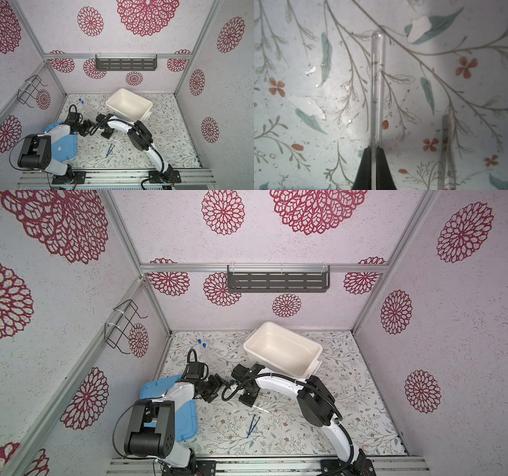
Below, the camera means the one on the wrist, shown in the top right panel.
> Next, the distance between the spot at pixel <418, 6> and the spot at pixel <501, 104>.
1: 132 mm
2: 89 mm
2: 89 mm
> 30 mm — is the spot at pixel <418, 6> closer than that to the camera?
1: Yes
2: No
2: No
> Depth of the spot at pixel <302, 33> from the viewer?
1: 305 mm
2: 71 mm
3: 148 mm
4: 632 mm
2: 71 mm
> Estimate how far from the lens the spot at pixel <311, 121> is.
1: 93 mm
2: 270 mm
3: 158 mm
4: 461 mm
1: 93 mm
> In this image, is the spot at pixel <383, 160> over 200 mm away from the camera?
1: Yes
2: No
2: No
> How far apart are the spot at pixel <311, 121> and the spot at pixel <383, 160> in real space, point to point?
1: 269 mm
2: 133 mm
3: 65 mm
3: 65 mm
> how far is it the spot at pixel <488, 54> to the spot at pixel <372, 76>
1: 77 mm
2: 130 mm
1: 77 mm
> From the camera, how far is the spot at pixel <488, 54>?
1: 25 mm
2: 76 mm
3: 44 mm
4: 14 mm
2: 76 mm
